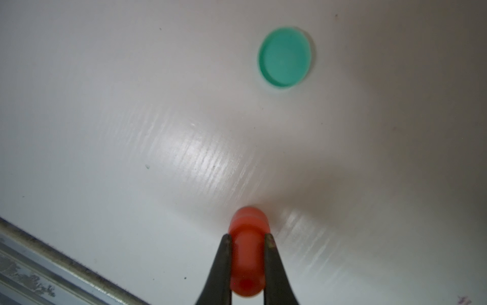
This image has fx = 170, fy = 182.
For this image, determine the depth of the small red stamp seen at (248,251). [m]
It's 0.08 m away.

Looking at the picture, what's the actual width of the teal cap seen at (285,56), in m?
0.03 m, roughly.

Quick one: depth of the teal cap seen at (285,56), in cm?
9 cm, roughly.

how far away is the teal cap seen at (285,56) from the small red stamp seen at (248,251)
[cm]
9 cm or so.

